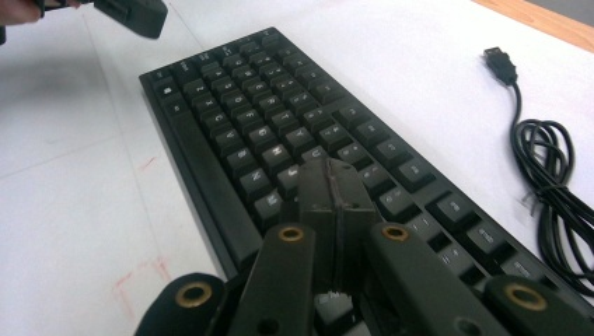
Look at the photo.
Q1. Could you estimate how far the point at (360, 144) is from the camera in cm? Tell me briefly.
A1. Its depth is about 18.8 centimetres.

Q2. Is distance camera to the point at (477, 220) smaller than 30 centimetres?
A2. Yes.

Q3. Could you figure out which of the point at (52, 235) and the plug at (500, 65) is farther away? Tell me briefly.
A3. The plug at (500, 65) is deeper.

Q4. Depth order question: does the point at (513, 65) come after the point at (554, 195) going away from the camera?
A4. Yes.

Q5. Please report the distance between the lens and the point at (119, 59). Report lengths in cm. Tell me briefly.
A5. 28.4 centimetres or so.

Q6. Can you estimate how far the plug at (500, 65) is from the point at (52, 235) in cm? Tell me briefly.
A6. roughly 34.4 centimetres

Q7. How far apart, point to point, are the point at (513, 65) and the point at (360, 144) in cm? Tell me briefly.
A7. About 18.3 centimetres, straight-line.

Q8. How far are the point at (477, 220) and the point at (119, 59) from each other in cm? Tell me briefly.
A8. That's roughly 31.5 centimetres.

